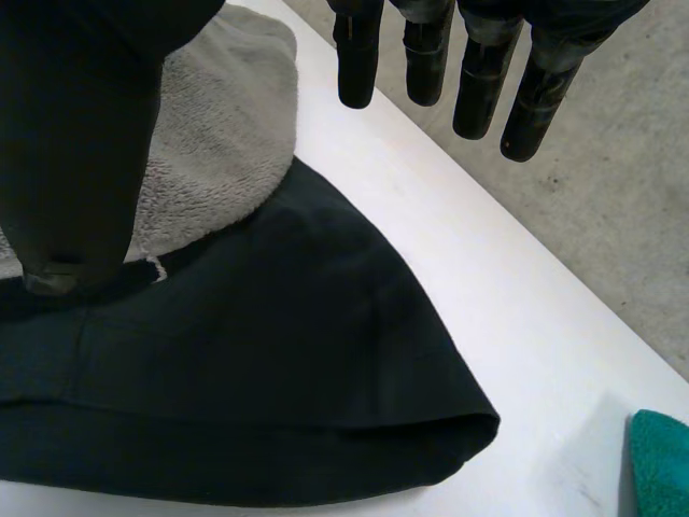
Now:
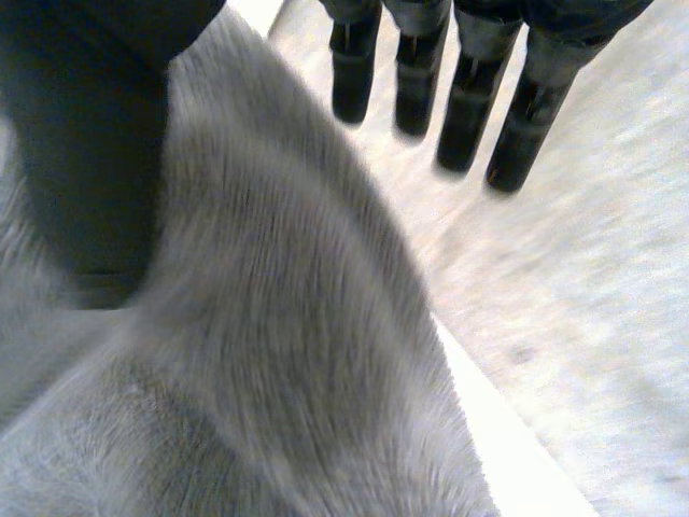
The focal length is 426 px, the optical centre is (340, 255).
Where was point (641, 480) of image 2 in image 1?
[668, 275]
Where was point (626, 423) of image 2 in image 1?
[657, 227]
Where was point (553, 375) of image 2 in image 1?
[587, 195]
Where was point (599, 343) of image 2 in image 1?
[633, 155]
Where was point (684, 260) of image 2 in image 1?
out of view
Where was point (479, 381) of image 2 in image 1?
[513, 215]
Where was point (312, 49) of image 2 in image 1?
out of view
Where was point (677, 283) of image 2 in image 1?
out of view
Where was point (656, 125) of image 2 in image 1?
out of view
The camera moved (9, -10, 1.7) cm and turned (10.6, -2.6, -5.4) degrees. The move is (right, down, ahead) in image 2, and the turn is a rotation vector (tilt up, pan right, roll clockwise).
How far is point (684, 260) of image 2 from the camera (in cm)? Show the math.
In image 1: out of view, so can't triangulate
Estimated depth ≈ 47.0 cm
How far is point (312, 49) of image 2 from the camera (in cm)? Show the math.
In image 1: out of view, so can't triangulate
Estimated depth ≈ 82.0 cm
